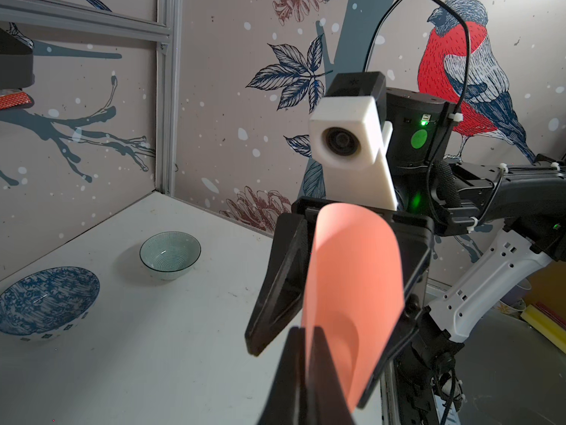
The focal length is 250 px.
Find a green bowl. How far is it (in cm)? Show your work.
Location: (169, 253)
Edge pixels: (153, 235), (187, 268)
Size in the image = √((187 - 153)² + (268 - 235)²) = 47 px
True size ≈ 9.8 cm
Depth = focal length × true size / size in the image = 250 × 9.8 / 47 = 52.1 cm
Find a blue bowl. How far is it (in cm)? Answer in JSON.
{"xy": [45, 304], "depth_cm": 41.8}
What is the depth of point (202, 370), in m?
0.421
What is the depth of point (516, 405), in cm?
53.0
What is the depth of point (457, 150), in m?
0.645
